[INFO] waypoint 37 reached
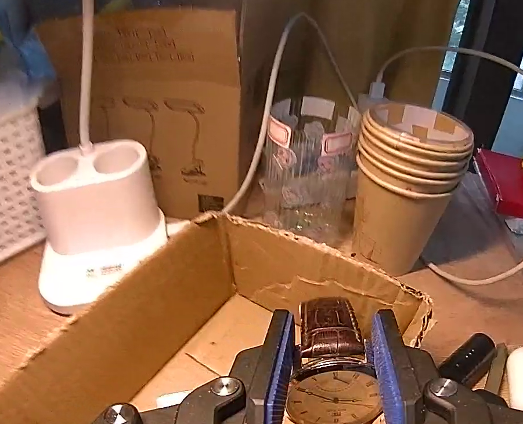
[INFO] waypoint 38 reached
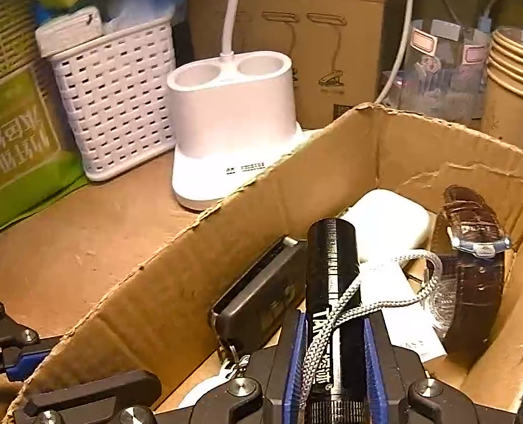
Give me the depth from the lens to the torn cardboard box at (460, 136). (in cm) 17.5cm
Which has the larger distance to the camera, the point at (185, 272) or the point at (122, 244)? the point at (122, 244)
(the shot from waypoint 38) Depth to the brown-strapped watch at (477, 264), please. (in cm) 11.6cm
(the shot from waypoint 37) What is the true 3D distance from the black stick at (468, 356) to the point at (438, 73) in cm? 26.9cm
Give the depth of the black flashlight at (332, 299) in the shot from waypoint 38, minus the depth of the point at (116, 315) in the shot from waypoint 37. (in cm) -4.1cm
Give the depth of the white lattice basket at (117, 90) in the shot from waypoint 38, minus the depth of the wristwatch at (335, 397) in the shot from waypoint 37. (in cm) 14.3cm
